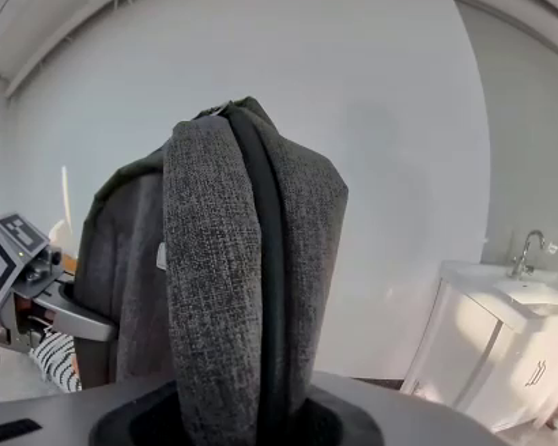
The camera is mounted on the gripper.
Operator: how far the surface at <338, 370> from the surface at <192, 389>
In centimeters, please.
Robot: About 119.6 centimeters.
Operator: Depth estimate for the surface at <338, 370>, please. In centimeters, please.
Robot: 93.5 centimeters from the camera.
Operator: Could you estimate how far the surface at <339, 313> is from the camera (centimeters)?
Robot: About 90.3 centimeters.
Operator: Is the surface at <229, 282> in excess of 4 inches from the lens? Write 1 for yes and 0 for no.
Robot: 0
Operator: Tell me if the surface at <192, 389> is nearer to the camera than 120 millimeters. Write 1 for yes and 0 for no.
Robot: 1
